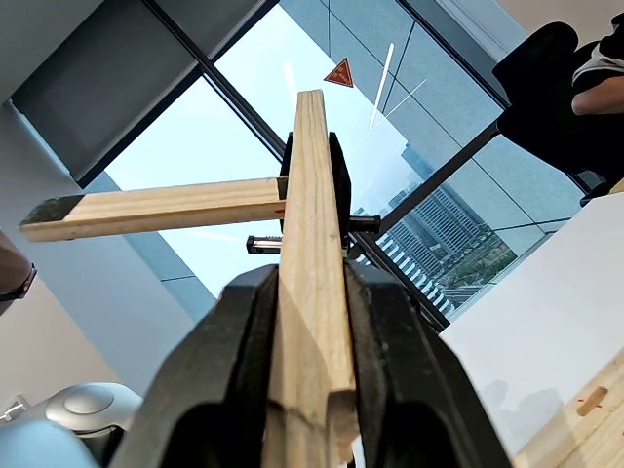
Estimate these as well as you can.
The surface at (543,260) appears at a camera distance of 534 mm.
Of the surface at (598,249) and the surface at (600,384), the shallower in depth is the surface at (600,384).
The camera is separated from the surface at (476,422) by 49 mm.
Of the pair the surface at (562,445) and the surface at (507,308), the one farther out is the surface at (507,308).
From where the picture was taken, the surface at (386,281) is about 76 mm away.
